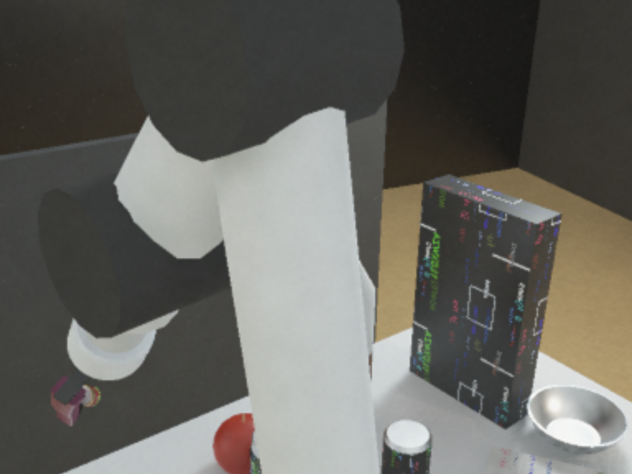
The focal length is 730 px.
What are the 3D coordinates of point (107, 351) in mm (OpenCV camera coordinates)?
(-167, 92, 592)

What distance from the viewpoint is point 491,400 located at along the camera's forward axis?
3.236 feet

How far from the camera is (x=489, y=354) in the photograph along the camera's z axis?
0.97m

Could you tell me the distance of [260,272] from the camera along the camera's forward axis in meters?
0.40

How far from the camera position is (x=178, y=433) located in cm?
97.7

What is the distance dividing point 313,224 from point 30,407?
2.922ft

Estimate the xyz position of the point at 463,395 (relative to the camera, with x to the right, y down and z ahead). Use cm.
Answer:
(21.1, 22.8, 102.8)

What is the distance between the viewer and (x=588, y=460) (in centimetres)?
92.4

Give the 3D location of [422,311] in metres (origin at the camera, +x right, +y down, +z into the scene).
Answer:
(0.155, 0.109, 1.050)

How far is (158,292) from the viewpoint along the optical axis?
0.46m

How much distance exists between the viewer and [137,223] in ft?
1.45

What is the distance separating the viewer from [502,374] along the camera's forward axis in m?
0.96

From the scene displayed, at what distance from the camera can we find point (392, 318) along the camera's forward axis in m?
2.79

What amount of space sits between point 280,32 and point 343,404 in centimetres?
21.2
